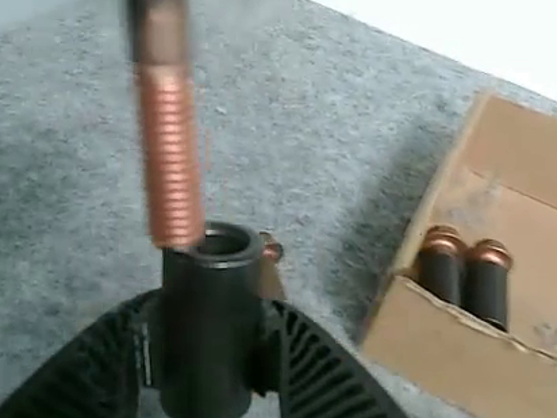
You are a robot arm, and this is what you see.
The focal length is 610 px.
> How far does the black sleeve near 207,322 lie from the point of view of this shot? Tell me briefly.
The scene depth at the black sleeve near 207,322 is 10.5cm.
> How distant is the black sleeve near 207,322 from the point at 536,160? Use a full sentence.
Measured point to point, the point at 536,160 and the black sleeve near 207,322 are 26.9cm apart.
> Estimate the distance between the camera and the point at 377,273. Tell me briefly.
Measured from the camera, the point at 377,273 is 27.5cm away.
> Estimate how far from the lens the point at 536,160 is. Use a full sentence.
The point at 536,160 has a depth from the camera of 32.7cm.
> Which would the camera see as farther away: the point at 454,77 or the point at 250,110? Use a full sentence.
Of the point at 454,77 and the point at 250,110, the more distant from the viewpoint is the point at 454,77.
